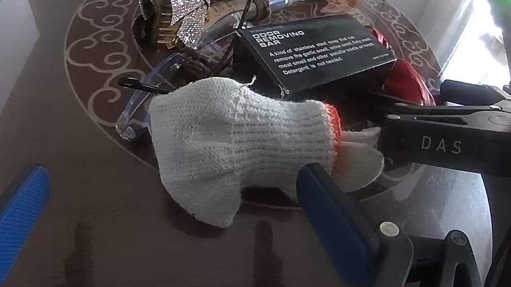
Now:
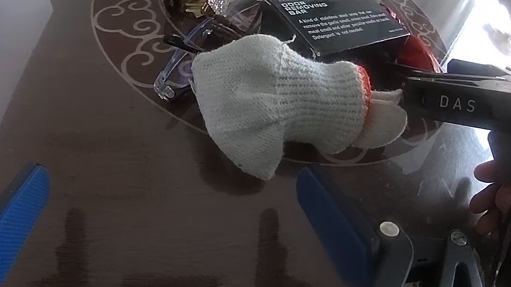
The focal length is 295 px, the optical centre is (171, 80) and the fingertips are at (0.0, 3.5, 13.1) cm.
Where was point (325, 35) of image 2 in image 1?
[298, 69]
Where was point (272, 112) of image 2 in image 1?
[225, 163]
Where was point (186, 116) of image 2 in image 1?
[149, 157]
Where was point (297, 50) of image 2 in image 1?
[260, 91]
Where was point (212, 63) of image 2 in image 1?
[166, 109]
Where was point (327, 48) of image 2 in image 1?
[298, 84]
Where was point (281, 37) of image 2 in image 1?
[243, 76]
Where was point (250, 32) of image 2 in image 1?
[219, 67]
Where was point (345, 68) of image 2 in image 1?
[313, 110]
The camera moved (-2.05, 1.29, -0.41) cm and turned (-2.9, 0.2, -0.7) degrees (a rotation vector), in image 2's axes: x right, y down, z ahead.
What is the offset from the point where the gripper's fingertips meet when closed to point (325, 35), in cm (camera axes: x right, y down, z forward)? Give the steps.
Same point in image 1: (298, 69)
Lens distortion: too large to triangulate
Depth ≈ 14.9 cm
Right of the camera ≈ 8.7 cm
Down from the camera ≈ -2.5 cm
Offset = (right, down, depth) − fingertips = (8.7, -2.5, 14.9) − (0.0, 3.5, 13.1) = (8.7, -6.0, 1.8) cm
Between the fingers? no
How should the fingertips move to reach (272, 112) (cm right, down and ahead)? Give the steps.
Same point in image 1: (225, 163)
Lens distortion: small
Without the rotation = (225, 163) rotated by (2.9, -0.2, 0.7) degrees = (222, 148)
Parallax in x = 222 − 272 = -50 px
Pixels from centre = 222 − 171 = 51 px
Depth = (focal length × move right − pixels from centre × move ahead) ÷ parallax = (295 × (-2.05) − 51 × (-0.41)) ÷ (-50) = (-604.75 − (-20.91)) ÷ (-50) = -583.84 ÷ (-50) = 11.7 cm
Right of the camera ≈ 4.2 cm
Down from the camera ≈ 1.4 cm
Offset = (right, down, depth) − fingertips = (4.2, 1.4, 11.7) − (0.0, 3.5, 13.1) = (4.2, -2.1, -1.4) cm
Between the fingers? no
